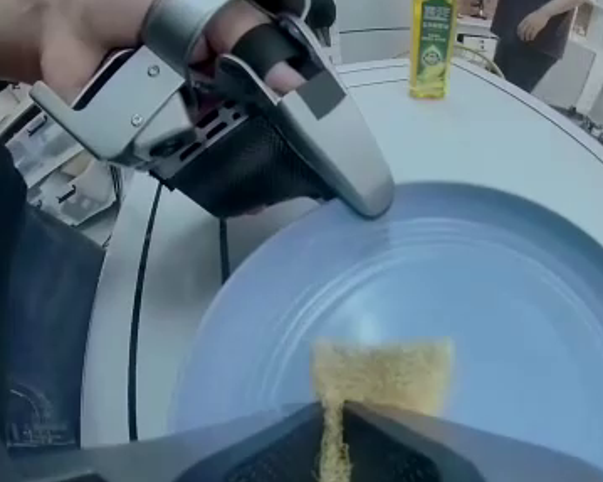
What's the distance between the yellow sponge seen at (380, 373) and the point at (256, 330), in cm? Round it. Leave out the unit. 7
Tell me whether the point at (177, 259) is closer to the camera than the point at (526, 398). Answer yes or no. No.
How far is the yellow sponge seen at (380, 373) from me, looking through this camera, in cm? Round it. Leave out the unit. 10
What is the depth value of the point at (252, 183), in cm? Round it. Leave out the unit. 15
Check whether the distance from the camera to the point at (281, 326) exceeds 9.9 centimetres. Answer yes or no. Yes.
